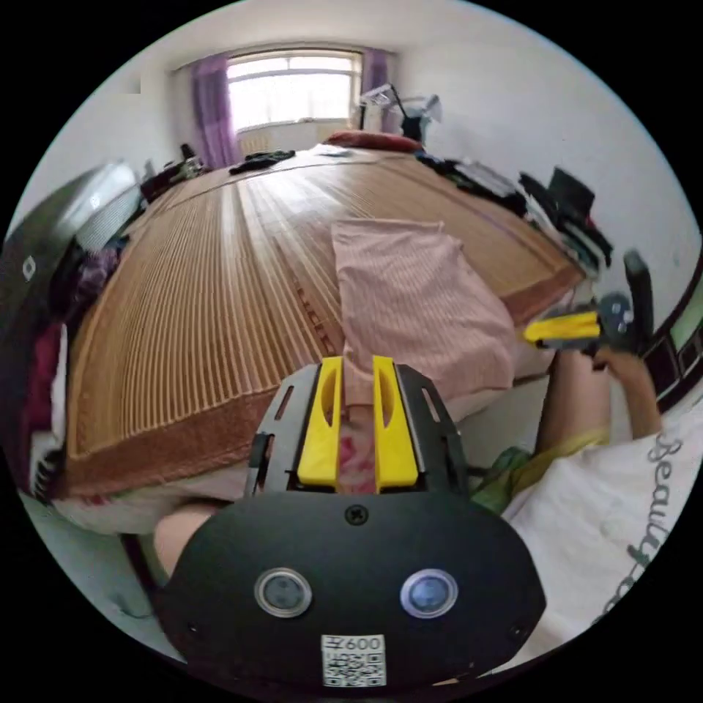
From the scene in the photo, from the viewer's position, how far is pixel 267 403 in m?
0.31

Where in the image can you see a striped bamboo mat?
(220,272)

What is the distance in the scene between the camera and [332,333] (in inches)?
14.86

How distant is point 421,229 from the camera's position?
57.7cm

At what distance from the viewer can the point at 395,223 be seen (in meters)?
0.57

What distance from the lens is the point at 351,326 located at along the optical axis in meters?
0.37
